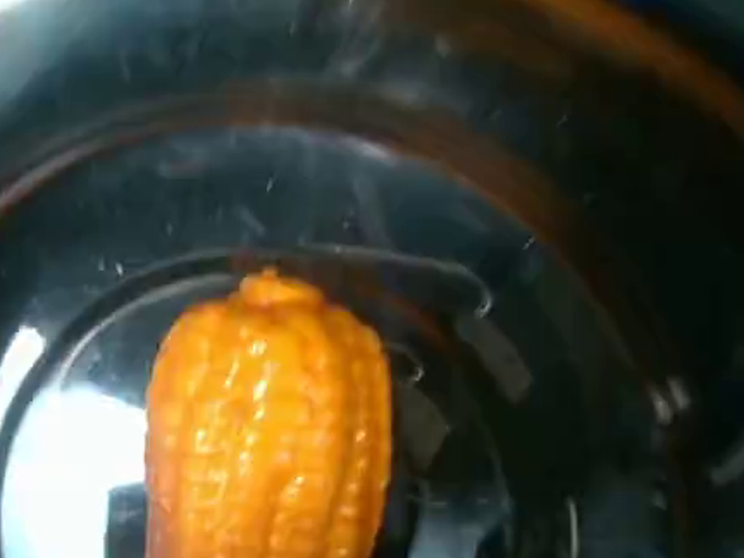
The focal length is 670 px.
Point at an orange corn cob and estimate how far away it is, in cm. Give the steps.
Location: (260, 496)
Opposite edges: (148, 514), (381, 527)
Span in pixels = √((381 - 148)² + (527 - 514)²) = 233 px
Real span ≈ 4.7 cm
Depth = focal length × real span / span in pixels = 670 × 4.7 / 233 = 13.5 cm
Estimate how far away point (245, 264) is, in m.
0.17
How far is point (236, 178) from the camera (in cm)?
16.6
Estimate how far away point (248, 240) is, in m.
0.17
